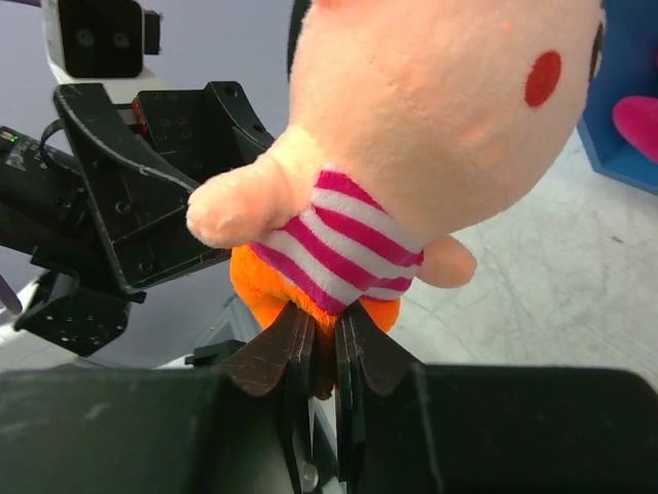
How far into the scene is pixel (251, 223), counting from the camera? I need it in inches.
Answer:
4.3 in.
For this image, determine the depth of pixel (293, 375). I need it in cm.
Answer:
7.5 cm.
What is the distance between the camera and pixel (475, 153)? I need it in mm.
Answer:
105 mm.
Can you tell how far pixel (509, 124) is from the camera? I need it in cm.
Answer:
10.3 cm.
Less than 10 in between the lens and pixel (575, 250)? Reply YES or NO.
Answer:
NO.
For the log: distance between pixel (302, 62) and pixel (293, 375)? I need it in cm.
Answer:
8.1 cm.
